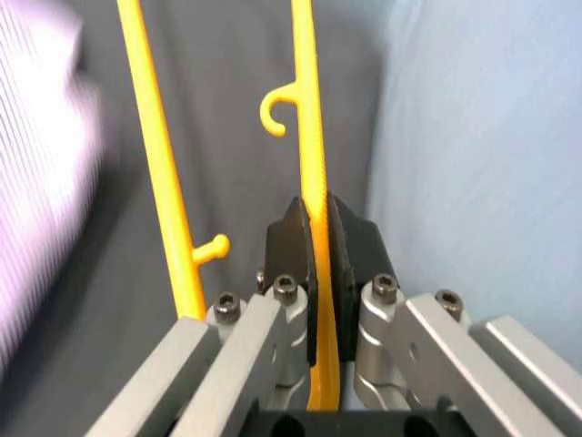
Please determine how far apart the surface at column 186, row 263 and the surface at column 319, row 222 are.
~5.9 cm
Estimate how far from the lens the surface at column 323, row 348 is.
~12.3 cm
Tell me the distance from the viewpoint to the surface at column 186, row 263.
~12.8 cm
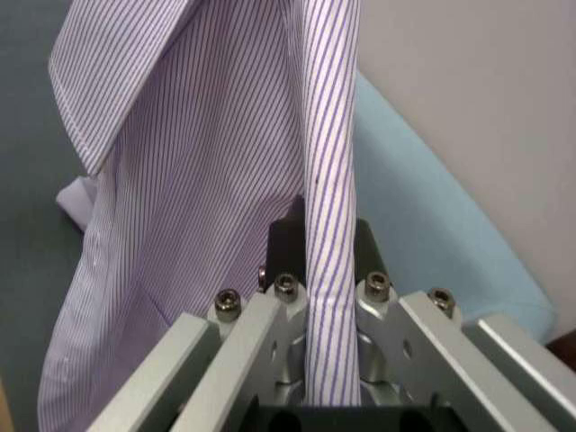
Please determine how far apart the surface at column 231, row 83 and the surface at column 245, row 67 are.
~1.0 cm
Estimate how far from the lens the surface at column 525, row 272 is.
~52.6 cm
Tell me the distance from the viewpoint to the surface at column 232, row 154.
~16.7 cm
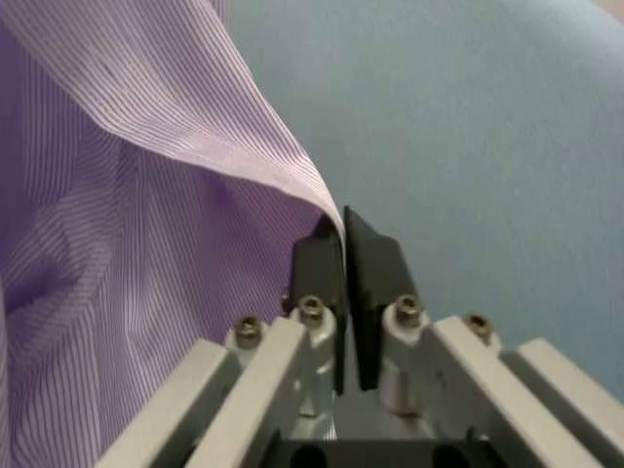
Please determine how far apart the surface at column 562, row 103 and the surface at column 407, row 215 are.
~18.1 cm
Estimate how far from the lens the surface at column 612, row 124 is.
~30.3 cm
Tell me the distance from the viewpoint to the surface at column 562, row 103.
~31.9 cm
